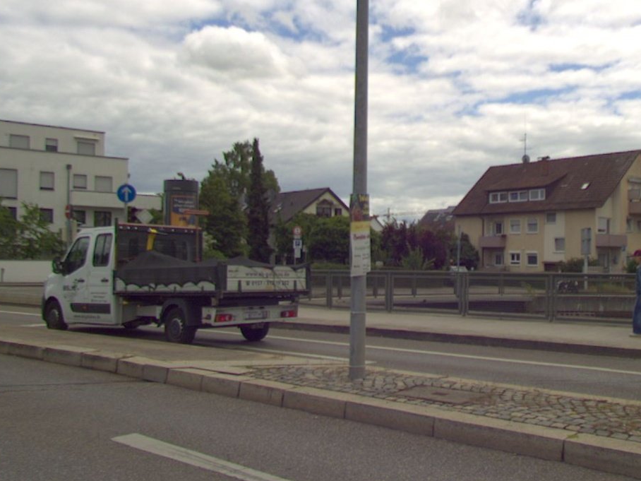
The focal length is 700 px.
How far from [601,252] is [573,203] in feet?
14.7

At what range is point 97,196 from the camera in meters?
60.4

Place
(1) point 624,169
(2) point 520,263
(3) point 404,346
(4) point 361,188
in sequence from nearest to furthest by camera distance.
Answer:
1. (4) point 361,188
2. (3) point 404,346
3. (1) point 624,169
4. (2) point 520,263

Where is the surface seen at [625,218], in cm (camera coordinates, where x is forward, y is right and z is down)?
(5461, 2463, -173)

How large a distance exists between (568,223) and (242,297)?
49134mm

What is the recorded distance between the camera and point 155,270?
13203 mm

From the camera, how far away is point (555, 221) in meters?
56.6

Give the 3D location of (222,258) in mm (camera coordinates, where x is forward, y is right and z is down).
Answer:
(14848, -1985, 364)

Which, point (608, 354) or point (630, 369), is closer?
point (630, 369)

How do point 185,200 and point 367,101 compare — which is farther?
point 185,200

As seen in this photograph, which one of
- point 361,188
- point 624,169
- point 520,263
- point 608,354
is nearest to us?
point 361,188

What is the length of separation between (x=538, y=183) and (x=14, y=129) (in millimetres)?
43327

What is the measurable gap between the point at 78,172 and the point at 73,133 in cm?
372

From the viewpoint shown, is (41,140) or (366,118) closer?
(366,118)

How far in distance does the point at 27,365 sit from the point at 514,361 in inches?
280

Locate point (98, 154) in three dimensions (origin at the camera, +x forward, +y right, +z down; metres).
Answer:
(62.96, -18.80, -7.18)

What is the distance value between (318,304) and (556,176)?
172 ft

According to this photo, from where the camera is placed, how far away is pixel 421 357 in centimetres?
1161

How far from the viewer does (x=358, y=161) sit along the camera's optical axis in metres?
7.39

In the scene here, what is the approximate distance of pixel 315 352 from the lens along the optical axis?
1250 centimetres

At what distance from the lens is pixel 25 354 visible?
35.7 feet

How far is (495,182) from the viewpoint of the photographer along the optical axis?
66.2 m

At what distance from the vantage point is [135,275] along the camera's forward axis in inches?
538
